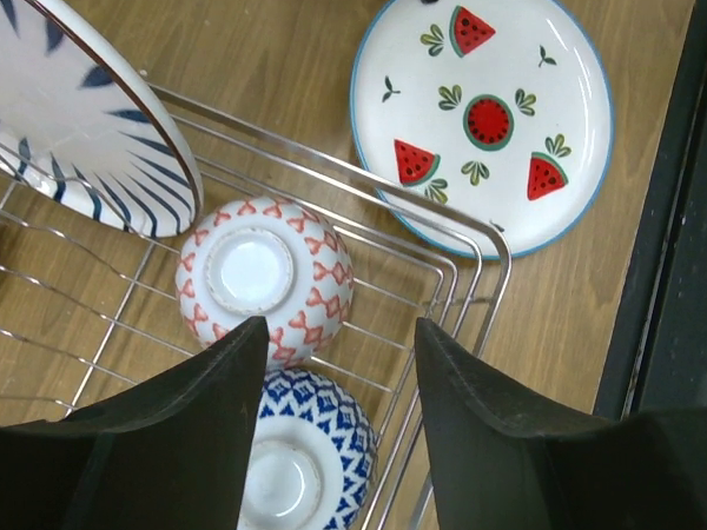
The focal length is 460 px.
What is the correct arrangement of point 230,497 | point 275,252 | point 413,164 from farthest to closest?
point 413,164 > point 275,252 > point 230,497

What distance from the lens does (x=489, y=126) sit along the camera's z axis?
1.131 ft

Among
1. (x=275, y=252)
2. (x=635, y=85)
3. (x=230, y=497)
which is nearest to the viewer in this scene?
(x=230, y=497)

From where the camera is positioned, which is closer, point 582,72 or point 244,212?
point 244,212

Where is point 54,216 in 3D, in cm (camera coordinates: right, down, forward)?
(-22.3, -3.7, 34.5)

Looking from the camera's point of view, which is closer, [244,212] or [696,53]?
[244,212]

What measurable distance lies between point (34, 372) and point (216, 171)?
0.635 ft

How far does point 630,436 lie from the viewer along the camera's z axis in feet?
0.123

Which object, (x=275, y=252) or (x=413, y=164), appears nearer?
(x=275, y=252)

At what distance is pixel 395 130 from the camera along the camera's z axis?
32.8 cm

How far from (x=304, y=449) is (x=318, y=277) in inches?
3.69

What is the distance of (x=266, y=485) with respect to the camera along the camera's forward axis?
0.723 ft

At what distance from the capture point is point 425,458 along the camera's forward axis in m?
0.324

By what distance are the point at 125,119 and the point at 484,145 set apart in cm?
24.1

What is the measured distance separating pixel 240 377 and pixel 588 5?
428 mm

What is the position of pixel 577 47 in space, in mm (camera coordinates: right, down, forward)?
(168, -163, 341)

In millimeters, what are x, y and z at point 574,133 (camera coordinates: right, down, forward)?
(167, -100, 346)

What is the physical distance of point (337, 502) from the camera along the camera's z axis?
0.228 metres

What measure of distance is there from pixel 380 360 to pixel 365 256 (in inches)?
3.06

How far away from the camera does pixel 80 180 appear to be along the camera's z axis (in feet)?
1.002

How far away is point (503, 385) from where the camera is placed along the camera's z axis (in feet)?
0.293

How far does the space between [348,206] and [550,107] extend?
171 millimetres

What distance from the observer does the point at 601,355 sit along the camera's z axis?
0.338m
